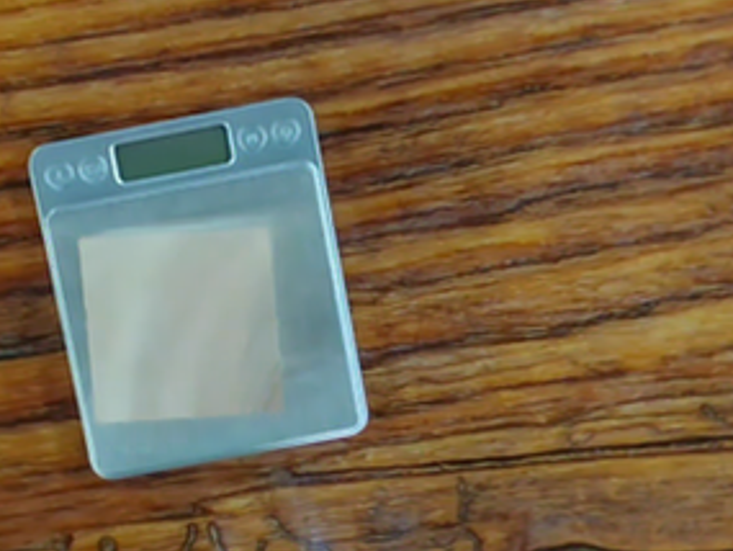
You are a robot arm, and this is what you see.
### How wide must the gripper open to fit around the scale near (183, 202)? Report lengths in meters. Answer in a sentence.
Edge to edge, the scale near (183, 202) spans 0.104 m.

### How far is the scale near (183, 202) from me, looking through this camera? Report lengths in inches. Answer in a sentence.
The scale near (183, 202) has a depth from the camera of 16.7 in.

